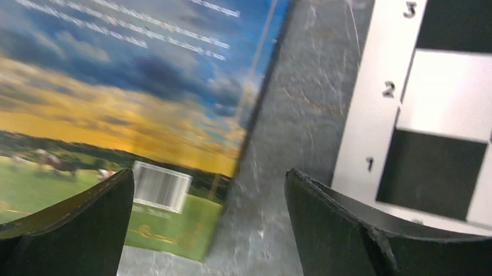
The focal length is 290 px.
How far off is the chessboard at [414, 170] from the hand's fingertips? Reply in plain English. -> Estimated at 98 mm.
